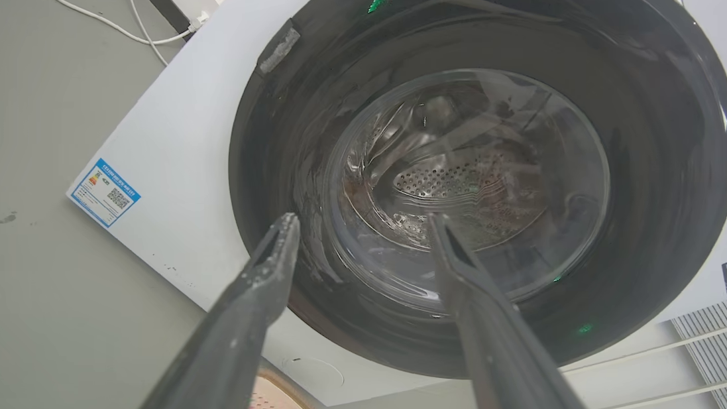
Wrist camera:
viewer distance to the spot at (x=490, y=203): 42 centimetres
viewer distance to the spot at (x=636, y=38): 24 centimetres
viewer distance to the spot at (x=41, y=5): 61 centimetres
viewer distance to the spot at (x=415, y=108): 37 centimetres
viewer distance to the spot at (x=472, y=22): 26 centimetres
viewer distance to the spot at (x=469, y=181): 42 centimetres
